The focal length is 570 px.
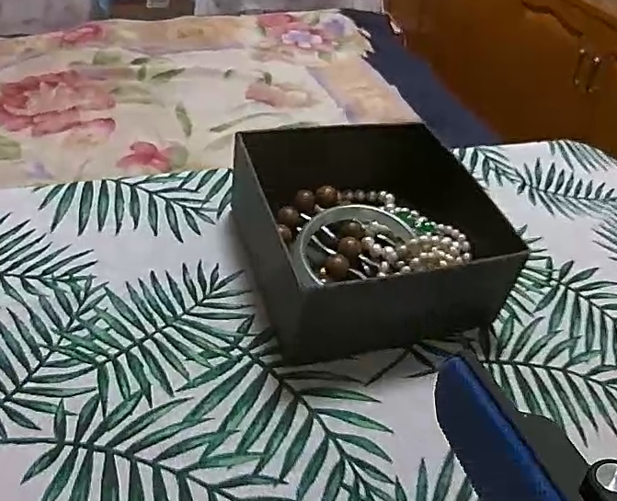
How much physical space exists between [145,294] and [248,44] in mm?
1124

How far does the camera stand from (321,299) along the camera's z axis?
9.57 inches

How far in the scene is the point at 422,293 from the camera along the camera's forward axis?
266 mm

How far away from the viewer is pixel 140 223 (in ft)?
1.104

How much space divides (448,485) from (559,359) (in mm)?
109

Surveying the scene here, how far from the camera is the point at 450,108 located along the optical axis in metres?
1.176

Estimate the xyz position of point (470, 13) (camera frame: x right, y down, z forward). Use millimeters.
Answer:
(571, -776, 1740)

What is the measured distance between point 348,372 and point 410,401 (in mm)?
34

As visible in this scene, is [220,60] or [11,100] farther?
[220,60]

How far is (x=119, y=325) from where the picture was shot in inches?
10.88

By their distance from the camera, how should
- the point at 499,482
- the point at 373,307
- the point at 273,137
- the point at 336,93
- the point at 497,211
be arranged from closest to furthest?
1. the point at 499,482
2. the point at 373,307
3. the point at 497,211
4. the point at 273,137
5. the point at 336,93

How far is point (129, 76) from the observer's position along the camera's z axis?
1.108m

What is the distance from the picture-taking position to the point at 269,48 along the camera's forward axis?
1296 mm

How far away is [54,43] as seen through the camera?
46.84 inches

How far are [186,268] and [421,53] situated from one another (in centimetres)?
199.3

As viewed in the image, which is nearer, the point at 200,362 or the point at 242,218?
the point at 200,362

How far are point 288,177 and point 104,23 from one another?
46.66 inches

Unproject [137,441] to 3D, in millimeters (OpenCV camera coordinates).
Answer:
(-72, 85, 231)

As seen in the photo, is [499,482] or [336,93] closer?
[499,482]

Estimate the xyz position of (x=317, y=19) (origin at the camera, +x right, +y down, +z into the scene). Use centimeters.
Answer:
(3.9, -61.4, 143.3)

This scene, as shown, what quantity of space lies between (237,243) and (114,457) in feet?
0.503

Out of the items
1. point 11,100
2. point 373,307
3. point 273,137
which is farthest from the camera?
point 11,100

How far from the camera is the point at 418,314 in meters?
0.277
